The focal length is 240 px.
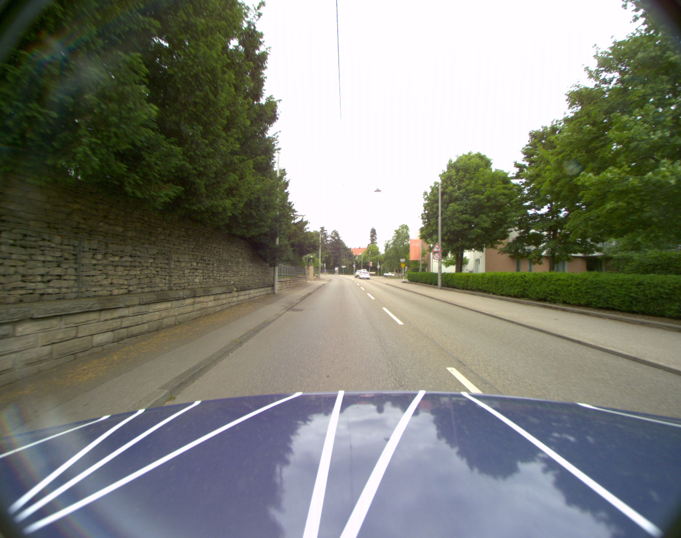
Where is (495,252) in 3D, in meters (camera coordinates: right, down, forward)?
(19.17, -2.43, 29.93)

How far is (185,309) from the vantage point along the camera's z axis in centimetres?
630

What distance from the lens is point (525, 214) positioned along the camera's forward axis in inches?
643

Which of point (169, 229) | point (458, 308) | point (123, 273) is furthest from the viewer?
point (458, 308)

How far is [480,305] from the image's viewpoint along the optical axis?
449 inches

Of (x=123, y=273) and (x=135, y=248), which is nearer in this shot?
(x=123, y=273)

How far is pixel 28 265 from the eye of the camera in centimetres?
329

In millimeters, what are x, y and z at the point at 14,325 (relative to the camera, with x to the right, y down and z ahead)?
(-4067, 670, 2972)

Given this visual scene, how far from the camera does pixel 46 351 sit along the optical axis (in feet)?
11.0

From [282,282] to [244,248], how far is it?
5698mm

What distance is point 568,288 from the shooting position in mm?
9062

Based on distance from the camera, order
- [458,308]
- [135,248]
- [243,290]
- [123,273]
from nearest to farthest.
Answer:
1. [123,273]
2. [135,248]
3. [243,290]
4. [458,308]

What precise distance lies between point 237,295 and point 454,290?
15.0 meters

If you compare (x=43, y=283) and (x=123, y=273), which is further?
(x=123, y=273)

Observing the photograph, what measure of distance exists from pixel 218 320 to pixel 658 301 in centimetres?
1255

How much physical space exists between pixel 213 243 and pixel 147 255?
3.10 meters

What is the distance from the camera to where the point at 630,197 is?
7.03 m

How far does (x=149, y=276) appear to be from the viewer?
5.32 meters

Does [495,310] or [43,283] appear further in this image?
[495,310]

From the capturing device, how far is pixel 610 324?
23.9 ft

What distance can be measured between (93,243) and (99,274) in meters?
0.61

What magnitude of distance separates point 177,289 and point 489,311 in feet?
36.1

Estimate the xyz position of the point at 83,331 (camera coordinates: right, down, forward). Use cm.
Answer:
(-416, 97, 385)
